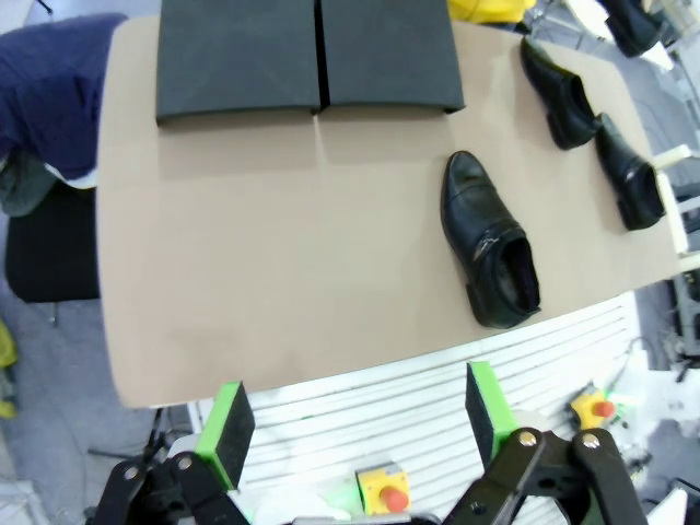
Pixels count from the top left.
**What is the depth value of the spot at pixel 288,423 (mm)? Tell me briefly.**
The depth of the spot at pixel 288,423 is 610 mm.

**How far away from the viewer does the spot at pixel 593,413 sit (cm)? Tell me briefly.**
From the lens, the spot at pixel 593,413 is about 69.8 cm away.

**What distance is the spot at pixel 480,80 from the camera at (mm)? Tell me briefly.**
The range from the camera to the spot at pixel 480,80 is 656 mm.

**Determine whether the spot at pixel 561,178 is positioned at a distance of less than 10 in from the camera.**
nope

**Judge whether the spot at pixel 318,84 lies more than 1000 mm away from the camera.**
nope

